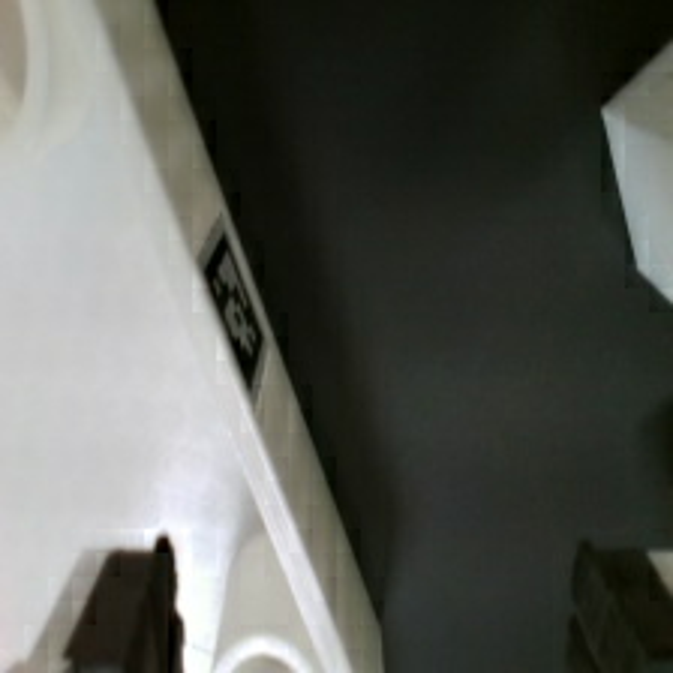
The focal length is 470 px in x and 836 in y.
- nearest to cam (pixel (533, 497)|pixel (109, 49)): Pixel (109, 49).
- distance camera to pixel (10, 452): 14.4 centimetres.
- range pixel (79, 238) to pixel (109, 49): 4.3 centimetres.
